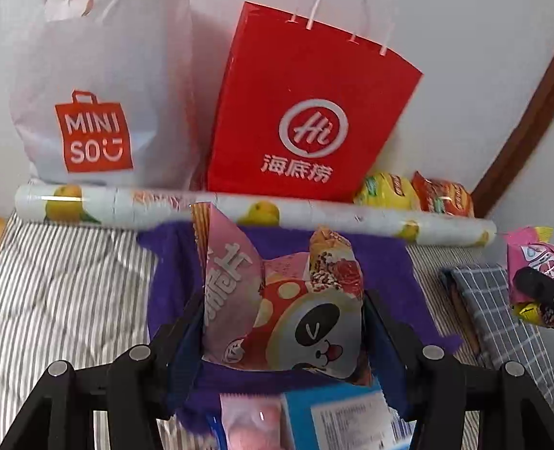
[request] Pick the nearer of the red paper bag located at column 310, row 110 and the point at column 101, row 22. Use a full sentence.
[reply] In the comparison between the red paper bag located at column 310, row 110 and the point at column 101, row 22, the closer to the camera is the point at column 101, row 22.
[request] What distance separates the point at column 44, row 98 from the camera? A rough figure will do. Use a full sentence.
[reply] Measured from the camera, the point at column 44, row 98 is 22 centimetres away.
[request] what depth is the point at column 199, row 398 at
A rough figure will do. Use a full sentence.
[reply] The estimated depth of the point at column 199, row 398 from the camera is 21 centimetres.
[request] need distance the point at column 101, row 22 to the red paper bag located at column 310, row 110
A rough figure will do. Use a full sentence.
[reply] A straight line from the point at column 101, row 22 to the red paper bag located at column 310, row 110 would be 24 centimetres long.
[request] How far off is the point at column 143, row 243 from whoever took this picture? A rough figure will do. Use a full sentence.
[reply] The camera sees the point at column 143, row 243 at a depth of 34 centimetres.
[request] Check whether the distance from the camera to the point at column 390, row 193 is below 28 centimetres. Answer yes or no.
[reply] no
